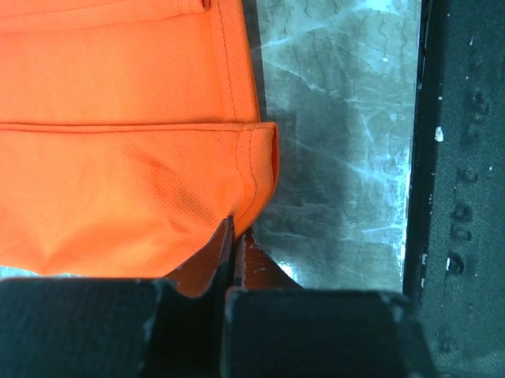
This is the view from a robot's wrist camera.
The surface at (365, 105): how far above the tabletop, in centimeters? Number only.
0.0

